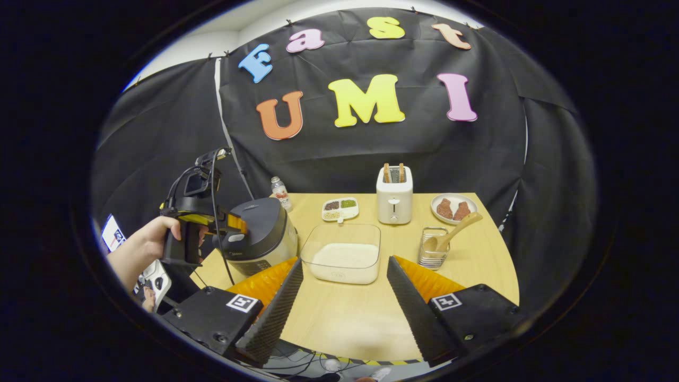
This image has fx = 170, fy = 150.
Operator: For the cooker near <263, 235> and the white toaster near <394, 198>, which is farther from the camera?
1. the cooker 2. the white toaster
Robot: 2
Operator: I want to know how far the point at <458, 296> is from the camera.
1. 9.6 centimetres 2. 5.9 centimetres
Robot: 2
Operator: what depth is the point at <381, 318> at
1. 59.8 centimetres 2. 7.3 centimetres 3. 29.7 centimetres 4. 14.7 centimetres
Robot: 3
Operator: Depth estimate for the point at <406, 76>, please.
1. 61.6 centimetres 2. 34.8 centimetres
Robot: 1
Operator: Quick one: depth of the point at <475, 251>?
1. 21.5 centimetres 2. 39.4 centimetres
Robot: 2
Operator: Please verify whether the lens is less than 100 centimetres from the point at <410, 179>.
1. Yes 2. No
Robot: 1
